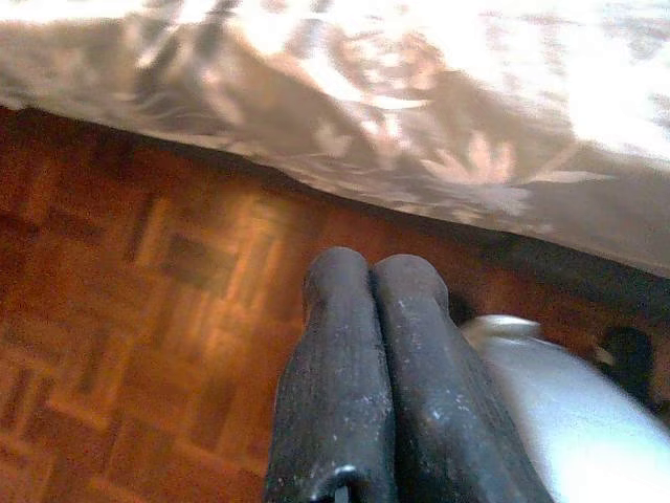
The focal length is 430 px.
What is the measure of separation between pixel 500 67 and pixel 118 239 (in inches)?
30.03

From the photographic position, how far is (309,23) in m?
0.247

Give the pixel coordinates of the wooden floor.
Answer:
[125, 313]

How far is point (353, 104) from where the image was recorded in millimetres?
258

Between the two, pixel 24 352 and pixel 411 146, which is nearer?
pixel 411 146

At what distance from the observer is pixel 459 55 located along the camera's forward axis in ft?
0.751

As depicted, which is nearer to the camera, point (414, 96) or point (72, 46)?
point (414, 96)

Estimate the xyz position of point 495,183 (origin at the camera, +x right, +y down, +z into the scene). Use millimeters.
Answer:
(98, -40, 256)

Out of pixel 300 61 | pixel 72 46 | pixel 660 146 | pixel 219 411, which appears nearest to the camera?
pixel 660 146

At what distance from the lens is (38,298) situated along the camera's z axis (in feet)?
2.738

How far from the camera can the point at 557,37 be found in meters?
0.215

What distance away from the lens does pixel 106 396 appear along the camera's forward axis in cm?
78.9

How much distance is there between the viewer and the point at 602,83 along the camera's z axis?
213mm

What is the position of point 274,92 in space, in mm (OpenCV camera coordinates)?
(-39, -100, 270)

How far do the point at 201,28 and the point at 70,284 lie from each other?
730 millimetres

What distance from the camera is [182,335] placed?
76.2cm

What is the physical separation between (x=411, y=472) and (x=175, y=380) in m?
0.799

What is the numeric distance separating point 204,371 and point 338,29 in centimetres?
65.8
